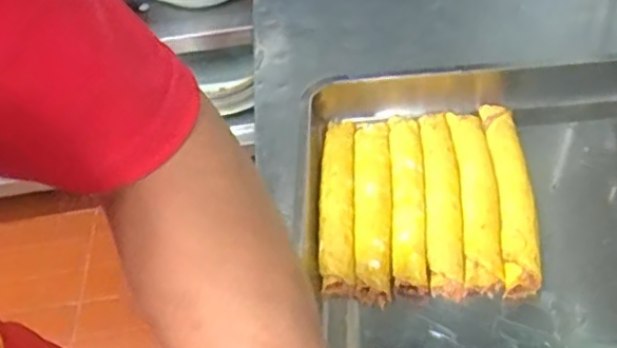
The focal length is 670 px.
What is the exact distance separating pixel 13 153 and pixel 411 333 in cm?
38.3

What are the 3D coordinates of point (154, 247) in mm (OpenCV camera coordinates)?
(-76, 37, 338)

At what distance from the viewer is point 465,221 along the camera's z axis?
633mm

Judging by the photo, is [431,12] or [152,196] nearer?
[152,196]

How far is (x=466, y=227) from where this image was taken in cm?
63.0

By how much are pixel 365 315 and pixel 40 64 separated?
0.40m

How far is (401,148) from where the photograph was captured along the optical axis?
2.327ft

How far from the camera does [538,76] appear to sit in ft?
2.53

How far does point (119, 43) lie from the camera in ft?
1.08

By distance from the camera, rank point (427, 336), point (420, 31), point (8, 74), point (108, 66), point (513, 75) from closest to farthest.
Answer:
point (8, 74) → point (108, 66) → point (427, 336) → point (513, 75) → point (420, 31)

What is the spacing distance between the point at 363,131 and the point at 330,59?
19.8cm

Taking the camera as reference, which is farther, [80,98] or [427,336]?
[427,336]

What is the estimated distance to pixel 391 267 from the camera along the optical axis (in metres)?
0.62

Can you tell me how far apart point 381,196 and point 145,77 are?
37.0cm

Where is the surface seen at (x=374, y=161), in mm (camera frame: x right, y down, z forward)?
(71, -13, 705)

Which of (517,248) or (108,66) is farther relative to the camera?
(517,248)

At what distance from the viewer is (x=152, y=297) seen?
1.127 ft

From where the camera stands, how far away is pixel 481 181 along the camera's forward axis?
2.187 feet

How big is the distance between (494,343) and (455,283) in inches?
2.67

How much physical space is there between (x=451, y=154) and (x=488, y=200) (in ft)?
0.22

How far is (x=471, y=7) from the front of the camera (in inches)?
35.81

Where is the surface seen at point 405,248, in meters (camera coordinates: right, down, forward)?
(0.092, 0.070, 0.625)

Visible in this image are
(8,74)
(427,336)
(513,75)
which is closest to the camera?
(8,74)
